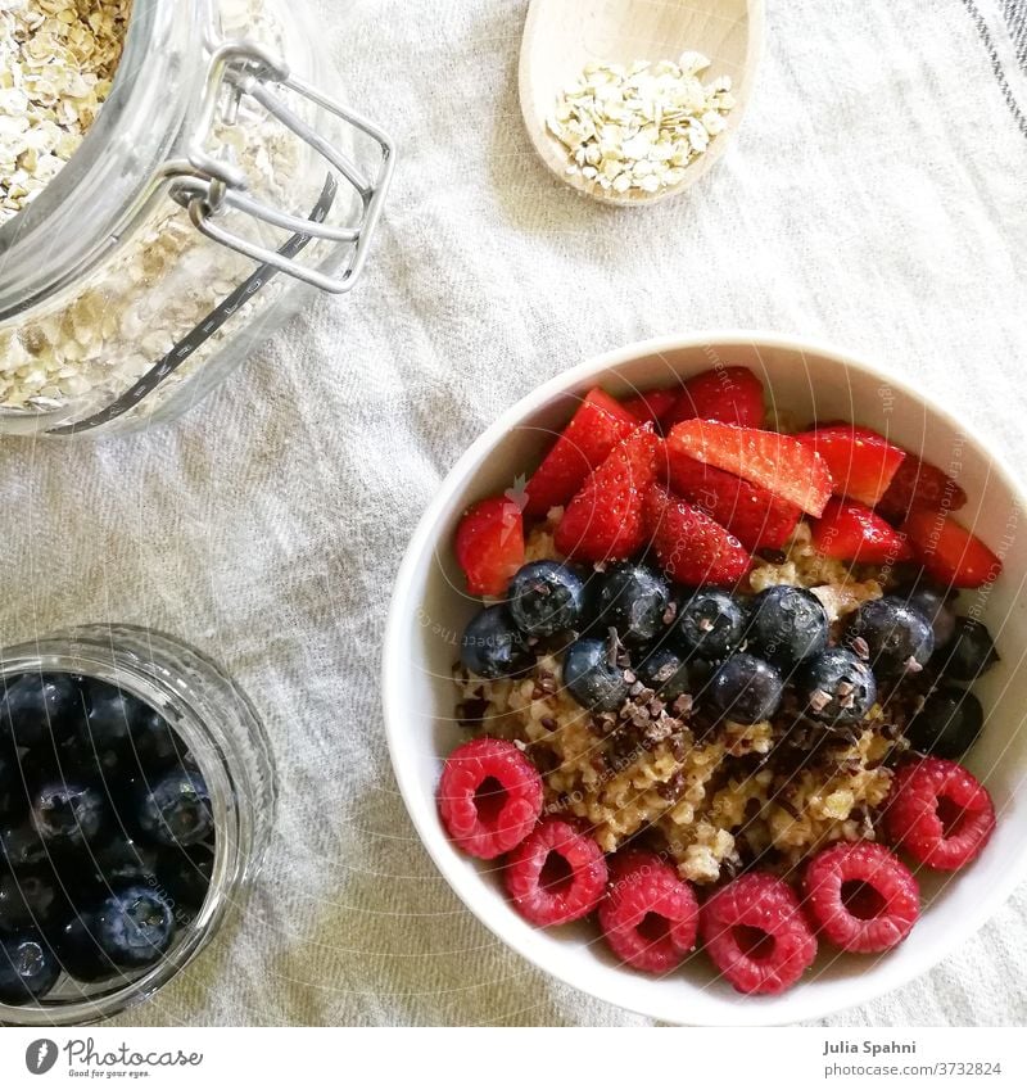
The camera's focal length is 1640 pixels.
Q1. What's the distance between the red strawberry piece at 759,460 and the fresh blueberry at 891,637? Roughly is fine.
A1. They're about 4 cm apart.

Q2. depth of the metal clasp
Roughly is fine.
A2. Around 28 cm.

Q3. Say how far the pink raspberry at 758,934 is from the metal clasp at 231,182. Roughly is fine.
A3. Estimated: 17 cm.

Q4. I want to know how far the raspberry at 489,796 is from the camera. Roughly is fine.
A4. It's about 31 cm away.

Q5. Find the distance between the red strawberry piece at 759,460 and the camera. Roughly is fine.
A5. Close to 31 cm.

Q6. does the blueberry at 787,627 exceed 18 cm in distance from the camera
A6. yes

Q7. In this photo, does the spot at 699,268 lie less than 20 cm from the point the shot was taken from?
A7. no

